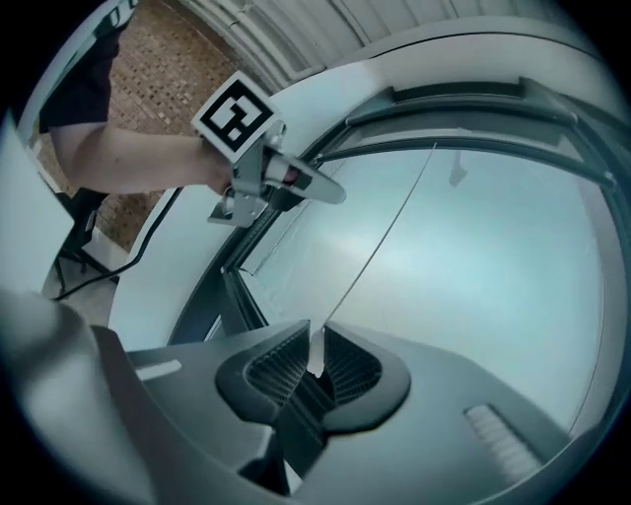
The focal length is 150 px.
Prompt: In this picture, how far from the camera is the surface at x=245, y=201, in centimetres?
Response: Roughly 15.5 cm.

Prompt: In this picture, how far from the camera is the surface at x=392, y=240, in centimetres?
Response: Roughly 25.4 cm.

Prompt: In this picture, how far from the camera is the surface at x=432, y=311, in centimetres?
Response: Roughly 16.4 cm.

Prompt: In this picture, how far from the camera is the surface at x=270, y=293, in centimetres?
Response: Roughly 36.2 cm.

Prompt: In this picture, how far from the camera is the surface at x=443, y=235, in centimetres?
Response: Roughly 20.3 cm.

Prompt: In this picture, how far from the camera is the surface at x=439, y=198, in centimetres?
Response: Roughly 23.6 cm.

